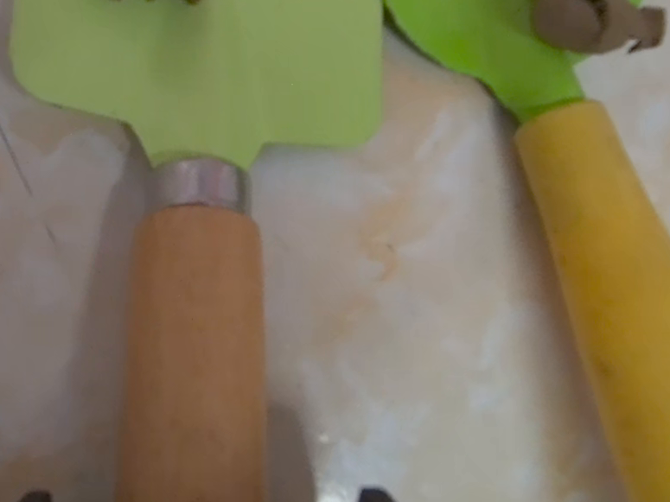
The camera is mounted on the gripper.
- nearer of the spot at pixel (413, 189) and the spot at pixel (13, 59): the spot at pixel (13, 59)
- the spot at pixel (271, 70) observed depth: 11.4 cm
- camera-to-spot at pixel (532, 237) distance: 13.9 cm
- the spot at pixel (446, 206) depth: 13.2 cm
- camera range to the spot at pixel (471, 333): 13.2 cm
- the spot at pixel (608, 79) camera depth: 15.0 cm
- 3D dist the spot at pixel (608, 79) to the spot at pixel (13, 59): 13.1 cm
